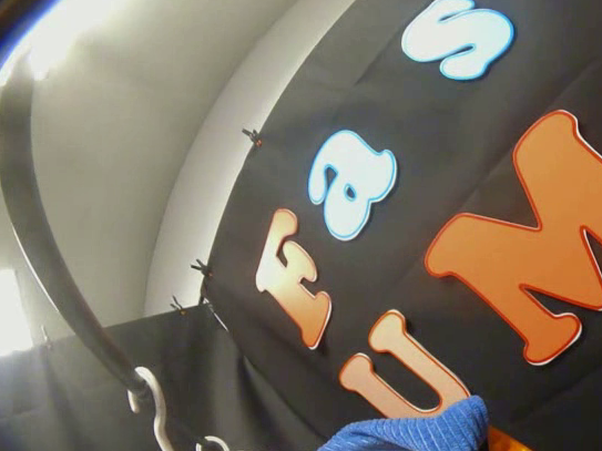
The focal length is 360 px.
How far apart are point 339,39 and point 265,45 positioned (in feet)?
1.525

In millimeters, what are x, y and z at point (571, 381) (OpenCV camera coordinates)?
(407, 284, 386)

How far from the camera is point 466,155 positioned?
55.5 cm

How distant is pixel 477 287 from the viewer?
0.524 metres

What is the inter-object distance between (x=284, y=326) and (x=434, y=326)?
0.435 meters

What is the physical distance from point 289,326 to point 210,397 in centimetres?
47.8

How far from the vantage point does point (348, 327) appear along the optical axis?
0.762 metres

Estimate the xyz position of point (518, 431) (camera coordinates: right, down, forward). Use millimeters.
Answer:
(357, 431, 451)

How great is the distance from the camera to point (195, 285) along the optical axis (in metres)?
1.231

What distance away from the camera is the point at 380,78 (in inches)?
28.51

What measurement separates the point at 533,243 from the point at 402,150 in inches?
13.10

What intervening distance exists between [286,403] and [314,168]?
708 mm

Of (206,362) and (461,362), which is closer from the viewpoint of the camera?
(461,362)

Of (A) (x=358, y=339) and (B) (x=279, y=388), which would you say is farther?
(B) (x=279, y=388)

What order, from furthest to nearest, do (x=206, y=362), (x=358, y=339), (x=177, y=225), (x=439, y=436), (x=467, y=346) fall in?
(x=177, y=225) > (x=206, y=362) > (x=358, y=339) > (x=467, y=346) > (x=439, y=436)

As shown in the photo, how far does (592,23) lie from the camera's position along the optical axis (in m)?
0.357

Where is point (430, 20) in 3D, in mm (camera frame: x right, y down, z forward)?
(207, -510, 616)

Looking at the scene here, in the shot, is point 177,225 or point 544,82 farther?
point 177,225

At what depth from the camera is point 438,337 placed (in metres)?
0.584

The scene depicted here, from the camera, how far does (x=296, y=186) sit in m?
0.920

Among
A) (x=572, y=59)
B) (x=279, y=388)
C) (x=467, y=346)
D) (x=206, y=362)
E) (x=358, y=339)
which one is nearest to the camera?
(x=572, y=59)

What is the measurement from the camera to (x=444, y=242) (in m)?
0.579

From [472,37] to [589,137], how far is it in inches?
12.89
